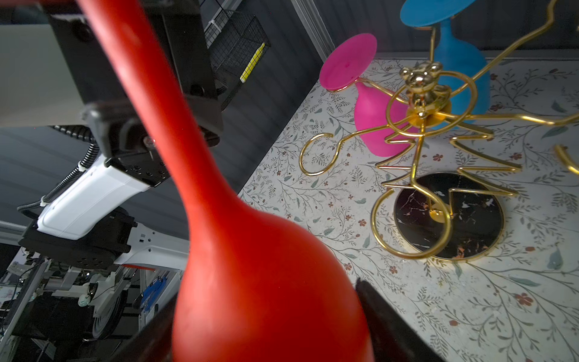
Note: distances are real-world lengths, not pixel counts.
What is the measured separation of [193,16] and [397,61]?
2.181 ft

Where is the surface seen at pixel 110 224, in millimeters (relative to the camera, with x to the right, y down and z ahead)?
(-311, 80, 370)

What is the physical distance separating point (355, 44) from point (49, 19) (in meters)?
0.276

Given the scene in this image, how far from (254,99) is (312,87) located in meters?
0.278

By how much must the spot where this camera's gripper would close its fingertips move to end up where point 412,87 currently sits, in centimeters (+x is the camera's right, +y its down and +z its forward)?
(10.8, -12.0, 7.1)

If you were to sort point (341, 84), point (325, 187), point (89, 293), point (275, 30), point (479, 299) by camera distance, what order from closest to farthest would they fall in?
point (341, 84) → point (479, 299) → point (325, 187) → point (275, 30) → point (89, 293)

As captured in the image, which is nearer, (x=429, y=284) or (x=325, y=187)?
(x=429, y=284)

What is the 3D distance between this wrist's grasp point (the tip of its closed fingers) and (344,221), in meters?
0.431

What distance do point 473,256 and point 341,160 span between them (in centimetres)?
32.8

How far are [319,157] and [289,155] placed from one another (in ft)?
0.415

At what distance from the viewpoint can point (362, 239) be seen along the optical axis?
452 mm

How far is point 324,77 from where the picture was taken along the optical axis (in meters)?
0.273

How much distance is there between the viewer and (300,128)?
0.740 metres

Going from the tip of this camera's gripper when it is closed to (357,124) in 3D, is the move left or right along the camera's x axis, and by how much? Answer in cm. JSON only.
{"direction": "right", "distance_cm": 12.4}

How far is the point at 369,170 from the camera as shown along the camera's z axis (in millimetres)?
509

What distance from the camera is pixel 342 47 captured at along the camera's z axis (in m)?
0.274

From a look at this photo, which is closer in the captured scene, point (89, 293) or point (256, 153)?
point (256, 153)

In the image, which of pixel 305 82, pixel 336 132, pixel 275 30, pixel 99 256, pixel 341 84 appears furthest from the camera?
pixel 305 82

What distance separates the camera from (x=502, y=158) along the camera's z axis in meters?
0.360

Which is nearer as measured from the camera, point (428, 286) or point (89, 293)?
point (428, 286)

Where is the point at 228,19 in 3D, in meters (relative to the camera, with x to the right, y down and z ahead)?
(-0.153, -0.431, 0.592)

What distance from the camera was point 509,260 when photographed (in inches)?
12.11

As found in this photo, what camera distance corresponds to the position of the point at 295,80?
0.818 metres

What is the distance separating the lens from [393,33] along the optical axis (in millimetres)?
592

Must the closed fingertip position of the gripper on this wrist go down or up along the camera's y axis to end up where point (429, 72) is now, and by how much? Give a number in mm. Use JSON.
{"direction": "up", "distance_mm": 125}

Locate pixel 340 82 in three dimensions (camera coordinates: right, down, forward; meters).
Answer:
(0.074, -0.109, 0.247)
